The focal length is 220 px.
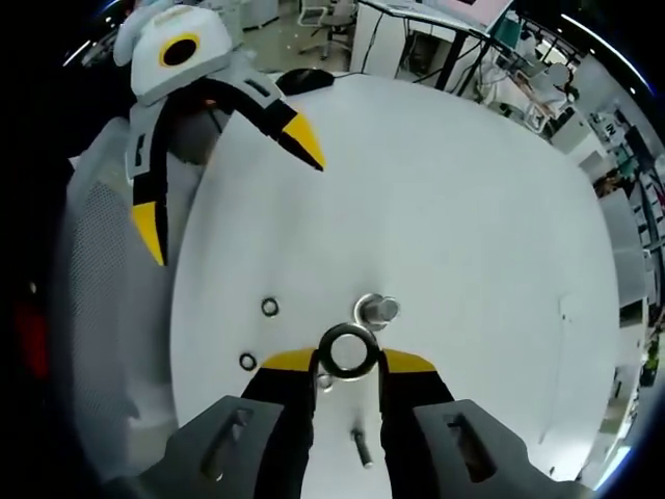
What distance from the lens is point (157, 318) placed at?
188 mm

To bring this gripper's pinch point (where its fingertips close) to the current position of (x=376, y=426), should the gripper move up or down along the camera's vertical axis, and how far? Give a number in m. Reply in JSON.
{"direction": "down", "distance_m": 0.117}

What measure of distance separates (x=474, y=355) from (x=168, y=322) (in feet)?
1.204

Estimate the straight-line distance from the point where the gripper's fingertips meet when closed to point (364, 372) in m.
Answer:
0.016

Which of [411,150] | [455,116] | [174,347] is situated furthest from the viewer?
[455,116]

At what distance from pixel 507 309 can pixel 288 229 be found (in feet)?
0.956

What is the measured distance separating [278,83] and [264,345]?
15.53 inches

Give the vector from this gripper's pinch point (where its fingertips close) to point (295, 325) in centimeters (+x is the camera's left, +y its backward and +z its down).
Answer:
(4.8, -7.8, 0.7)

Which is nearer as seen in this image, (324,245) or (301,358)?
(301,358)

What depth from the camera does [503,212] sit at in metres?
0.264

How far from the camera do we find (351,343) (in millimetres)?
202

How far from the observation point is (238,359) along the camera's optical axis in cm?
18.8

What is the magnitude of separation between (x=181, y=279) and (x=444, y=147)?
407 millimetres

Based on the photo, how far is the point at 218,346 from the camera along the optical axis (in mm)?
190

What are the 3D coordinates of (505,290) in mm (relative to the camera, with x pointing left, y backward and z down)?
(-216, -229, 47)

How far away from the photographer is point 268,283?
21.4 cm

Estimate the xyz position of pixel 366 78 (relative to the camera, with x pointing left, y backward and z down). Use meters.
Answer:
(-0.051, -0.337, -0.354)

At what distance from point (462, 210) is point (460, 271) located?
0.085m

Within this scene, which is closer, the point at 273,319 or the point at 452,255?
the point at 273,319

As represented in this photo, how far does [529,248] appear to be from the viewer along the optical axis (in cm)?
25.1

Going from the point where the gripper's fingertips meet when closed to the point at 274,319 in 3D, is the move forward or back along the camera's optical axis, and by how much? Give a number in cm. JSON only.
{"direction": "forward", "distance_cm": 7.8}

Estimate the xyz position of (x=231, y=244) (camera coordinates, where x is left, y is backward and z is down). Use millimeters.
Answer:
(121, -222, -11)

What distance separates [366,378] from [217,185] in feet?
0.936

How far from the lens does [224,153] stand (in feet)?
0.852

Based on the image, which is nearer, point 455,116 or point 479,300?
point 479,300

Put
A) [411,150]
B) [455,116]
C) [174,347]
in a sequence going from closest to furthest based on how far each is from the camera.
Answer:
[174,347], [411,150], [455,116]

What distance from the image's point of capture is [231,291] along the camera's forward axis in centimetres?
20.8
